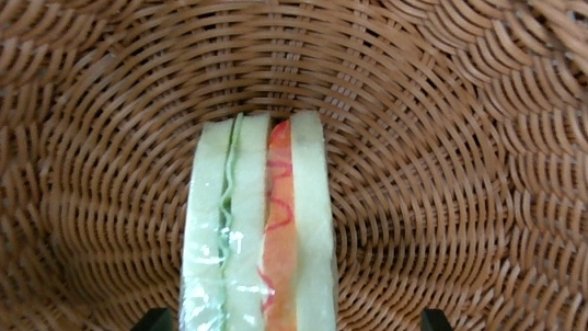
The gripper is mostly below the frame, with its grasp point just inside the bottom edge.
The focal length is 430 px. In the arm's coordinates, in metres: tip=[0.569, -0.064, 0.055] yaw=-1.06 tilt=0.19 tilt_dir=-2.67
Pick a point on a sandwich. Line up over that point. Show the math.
Sandwich: at (260, 274)
Going straight down, the gripper lands at: (300, 316)
Offset right in the image ~ -0.011 m
Offset up in the image ~ 0.030 m
Image right, in the arm's axes = (cos(yaw), sin(yaw)) = (cos(-1.06), sin(-1.06)) = (0.489, -0.872)
Image up, in the arm's axes = (-sin(yaw), cos(yaw)) = (0.872, 0.489)
Move = offset right * image right + offset up * image up = -0.011 * (0.489, -0.872) + 0.030 * (0.872, 0.489) = (0.021, 0.024) m
Target = tip + move = (0.569, -0.064) + (0.021, 0.024) = (0.590, -0.040) m
Distance to move = sqrt(0.021**2 + 0.024**2) = 0.032 m
Lined up before moving (within 0.02 m)? 0.032 >= 0.02, so no
